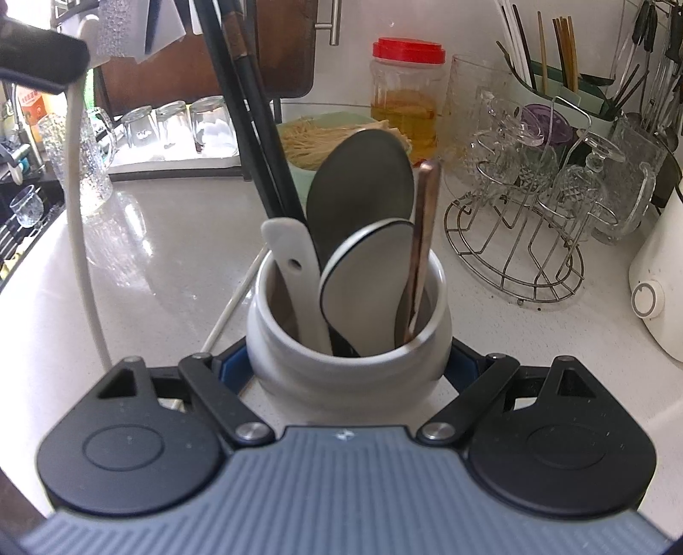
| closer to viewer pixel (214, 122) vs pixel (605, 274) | Pixel (605, 274) |
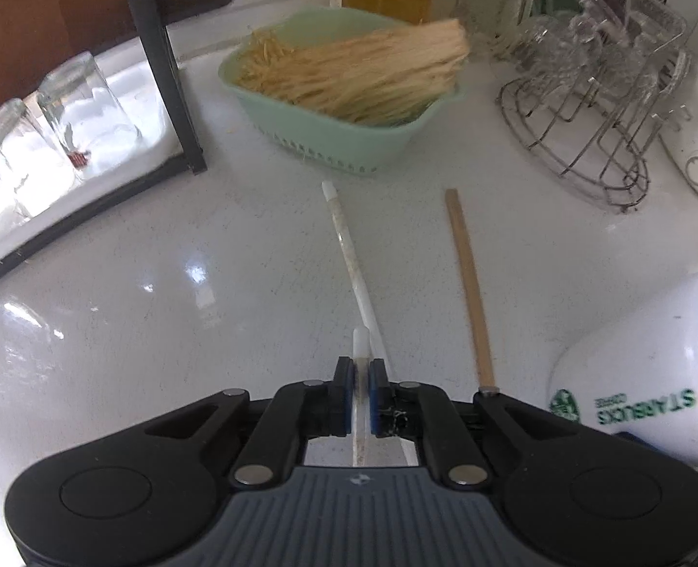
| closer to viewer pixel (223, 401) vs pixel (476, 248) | Pixel (223, 401) |
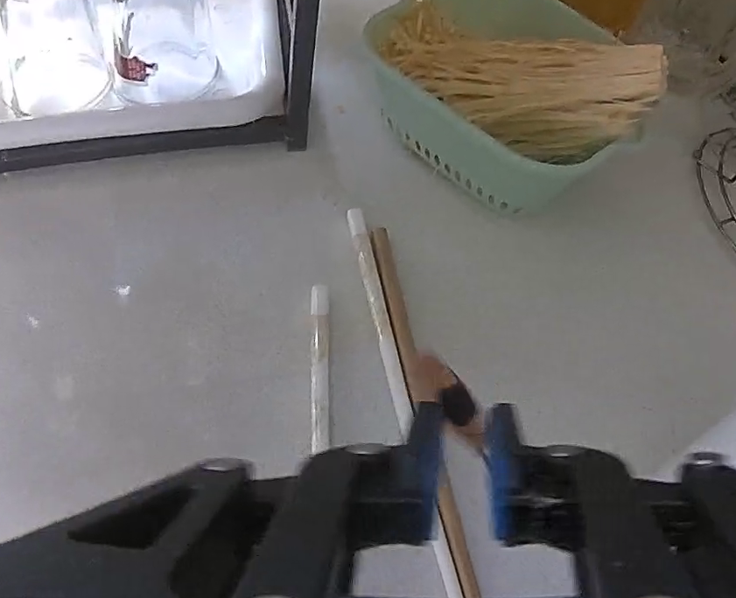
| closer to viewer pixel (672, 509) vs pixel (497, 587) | Pixel (672, 509) |
